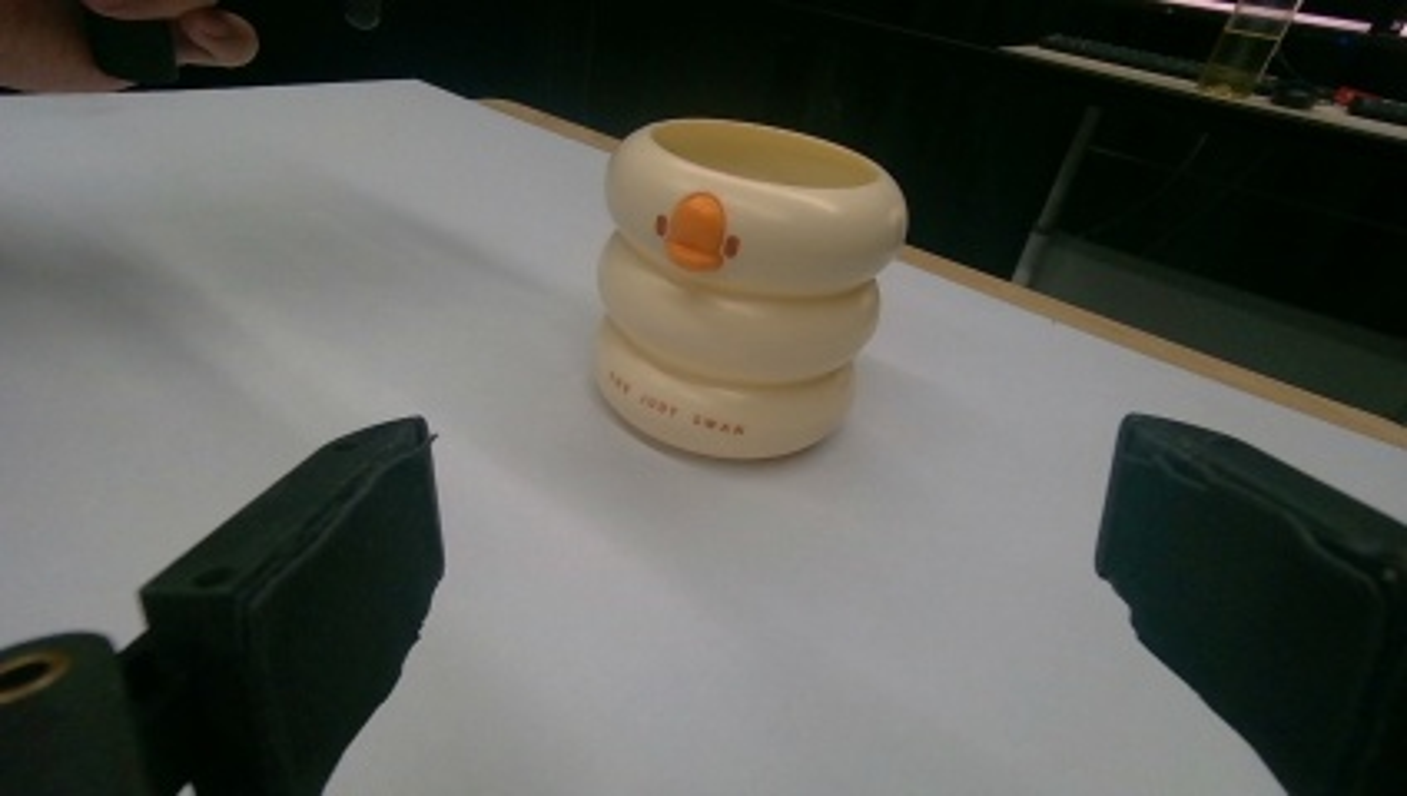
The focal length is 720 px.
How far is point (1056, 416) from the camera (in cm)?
32.9
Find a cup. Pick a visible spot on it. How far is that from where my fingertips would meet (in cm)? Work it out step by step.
Where the fingertips would meet: at (759, 440), depth ≈ 11.2 cm
Cup: at (758, 217), depth ≈ 20.5 cm
Forward = object depth − fingertip depth = 20.5 − 11.2 = 9.3 cm
Right of the fingertips ≈ 0.7 cm
Down from the fingertips ≈ -5.8 cm
Distance = √(forward² + right² + down²) = √(9.3² + 0.7² + (-5.8)²) = 11.0 cm
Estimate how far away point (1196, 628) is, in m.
0.075
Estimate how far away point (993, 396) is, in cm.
33.6
